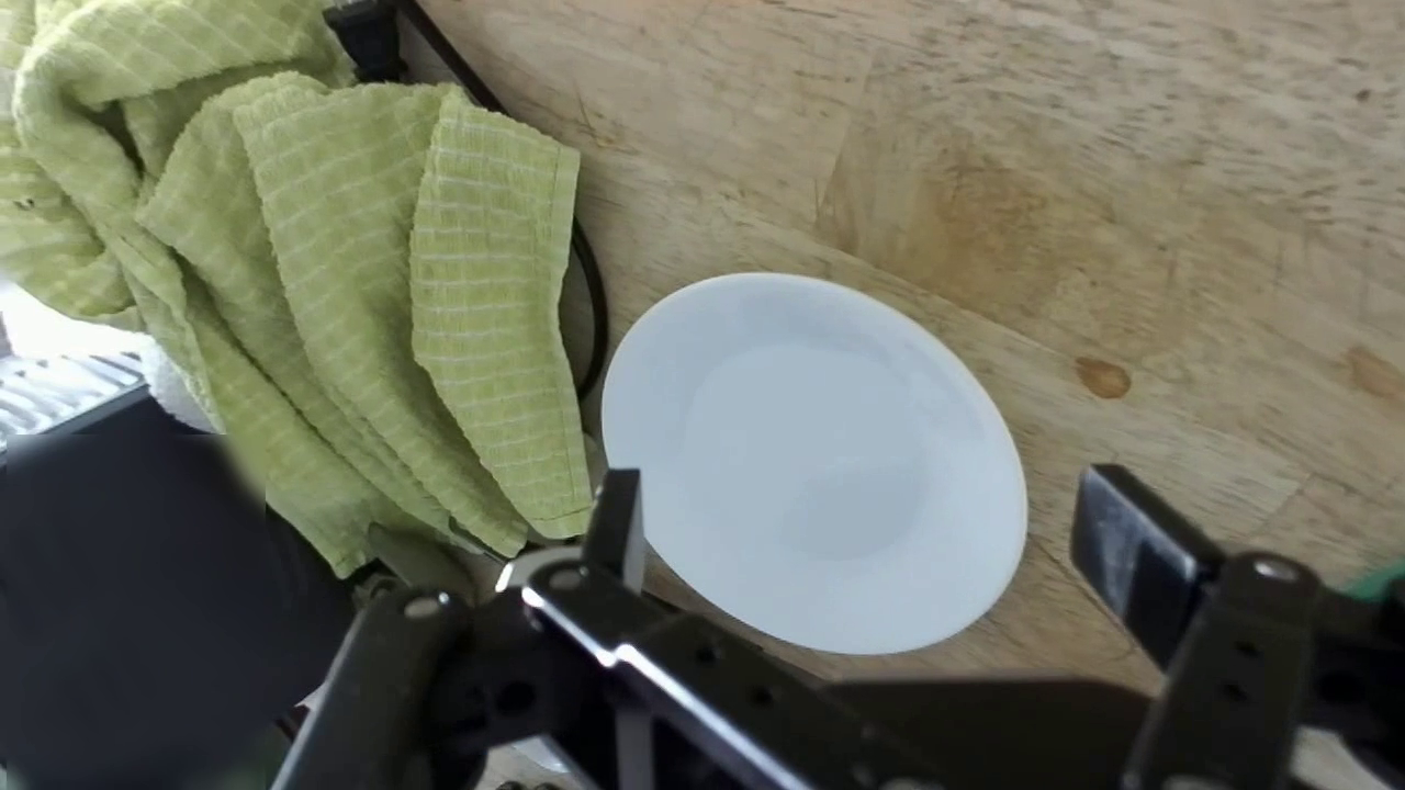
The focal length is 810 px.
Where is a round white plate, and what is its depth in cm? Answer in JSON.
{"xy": [812, 439], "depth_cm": 31.6}
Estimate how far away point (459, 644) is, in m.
0.104
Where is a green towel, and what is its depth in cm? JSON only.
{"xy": [494, 319], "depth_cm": 32.9}
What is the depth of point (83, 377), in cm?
35.5
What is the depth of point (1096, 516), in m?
0.151
